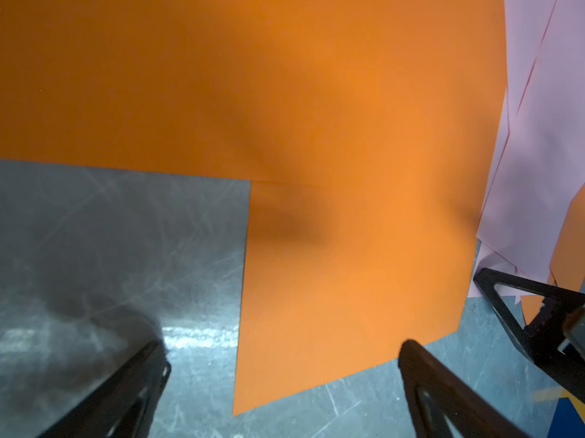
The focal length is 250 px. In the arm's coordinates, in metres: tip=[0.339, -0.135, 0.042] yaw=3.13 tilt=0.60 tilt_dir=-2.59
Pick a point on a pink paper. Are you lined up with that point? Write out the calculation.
Pink paper: at (544, 166)
Where the gripper would land if lowered vertically: (257, 319)
Gap right in the image ≈ 0.327 m
Gap up in the image ≈ 0.070 m
Image right, in the arm's axes = (cos(yaw), sin(yaw)) = (cos(3.13), sin(3.13)) = (-1.000, 0.012)
Image up, in the arm's axes = (-sin(yaw), cos(yaw)) = (-0.012, -1.000)
Move = gap right * image right + gap up * image up = 0.327 * (-1.000, 0.012) + 0.070 * (-0.012, -1.000) = (-0.328, -0.066) m
Target = tip + move = (0.339, -0.135) + (-0.328, -0.066) = (0.011, -0.201) m
Distance to move = sqrt((-0.328)^2 + (-0.066)^2) = 0.335 m
Lined up (within 0.02 m)? 0.335 >= 0.02, so no
